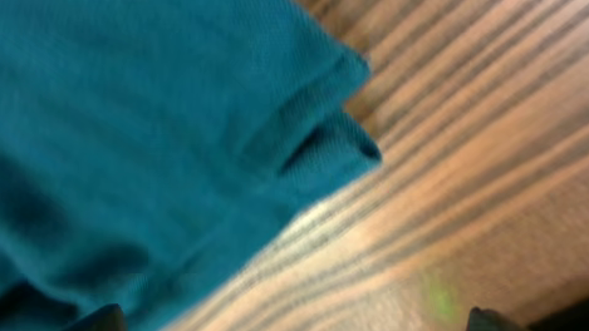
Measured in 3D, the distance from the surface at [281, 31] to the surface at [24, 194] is 9.9 centimeters.
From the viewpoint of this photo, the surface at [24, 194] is 13.3 centimeters away.
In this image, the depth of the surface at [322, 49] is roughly 10.7 centimeters.
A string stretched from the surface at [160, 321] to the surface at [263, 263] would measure 5.4 centimeters.
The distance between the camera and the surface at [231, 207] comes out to 14.0 centimeters.
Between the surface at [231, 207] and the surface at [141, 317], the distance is 7.2 centimeters.
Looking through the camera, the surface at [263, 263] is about 16.1 centimeters away.
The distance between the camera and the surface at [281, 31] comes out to 10.5 centimeters.
